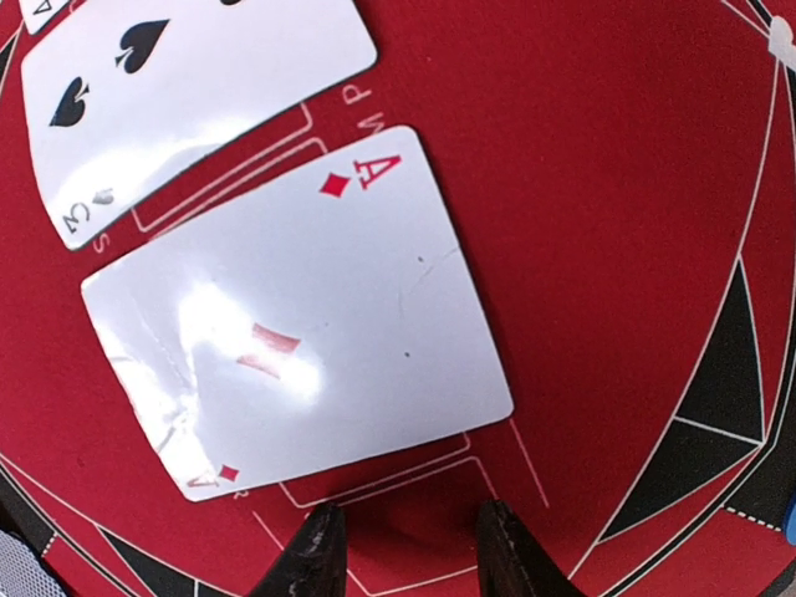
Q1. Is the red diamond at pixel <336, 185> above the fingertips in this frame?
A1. yes

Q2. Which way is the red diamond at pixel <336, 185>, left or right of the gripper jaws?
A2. left

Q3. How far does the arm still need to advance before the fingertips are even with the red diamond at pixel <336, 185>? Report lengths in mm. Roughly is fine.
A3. 16

